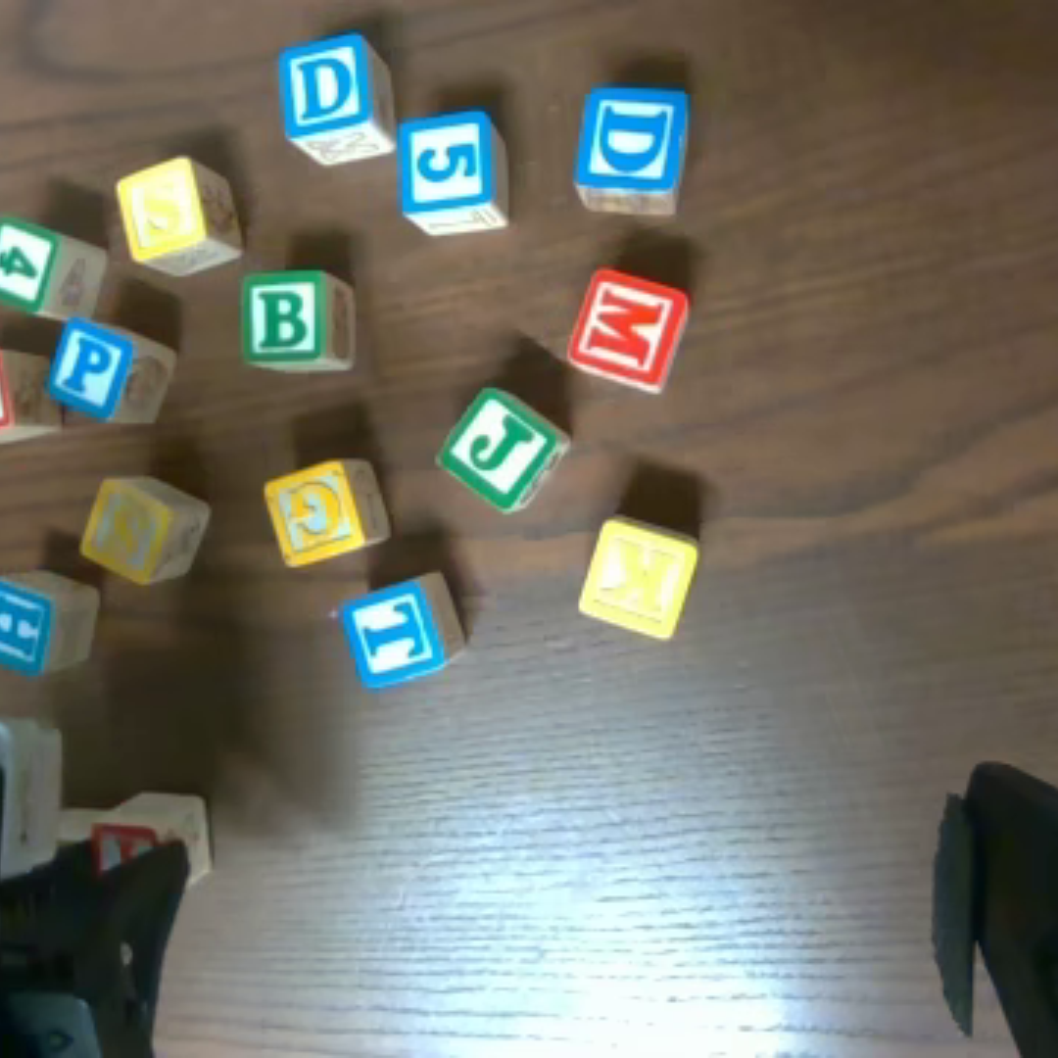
Operator: From the camera's spot, on which side of the yellow-faced cube at pixel (x=321, y=501) should I tell someone to look for the block at pixel (x=642, y=568), left or right?
Robot: right
Operator: Which direction would be a mistaken instruction for sliding from the wooden cube at pixel (x=145, y=527) over to the yellow-faced cube at pixel (x=321, y=501) in this image, left or right?
Robot: left
Operator: With image x growing to the right, if the target is the block at pixel (x=642, y=568) and the gripper is at the wooden cube at pixel (x=145, y=527), is the error (target x minus gripper x) negative or positive?
Robot: positive
